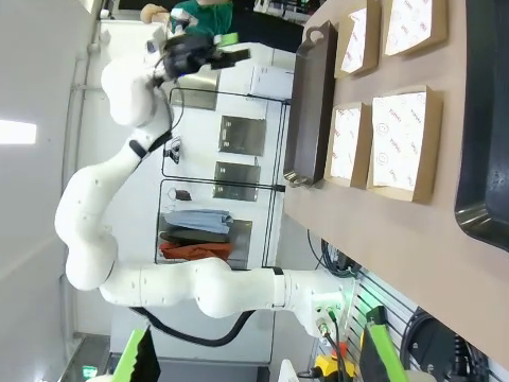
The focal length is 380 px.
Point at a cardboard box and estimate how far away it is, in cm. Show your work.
Position in the image: (348, 159)
Edges: (344, 186), (355, 103)
Size in pixels = √((355 - 344)² + (186 - 103)²) = 84 px
Real size ≈ 15.0 cm
Distance = focal length · real size / size in pixels = 380 · 15.0 / 84 = 67.9 cm
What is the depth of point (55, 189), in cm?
352.4
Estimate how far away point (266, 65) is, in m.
4.079
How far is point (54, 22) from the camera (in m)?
2.850
